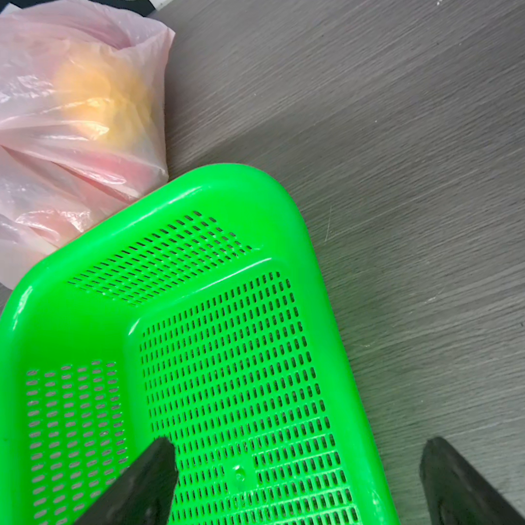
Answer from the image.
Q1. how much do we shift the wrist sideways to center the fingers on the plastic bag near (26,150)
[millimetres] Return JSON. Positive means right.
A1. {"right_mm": -225}

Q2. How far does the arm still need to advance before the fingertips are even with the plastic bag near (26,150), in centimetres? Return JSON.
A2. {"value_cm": 20.5}

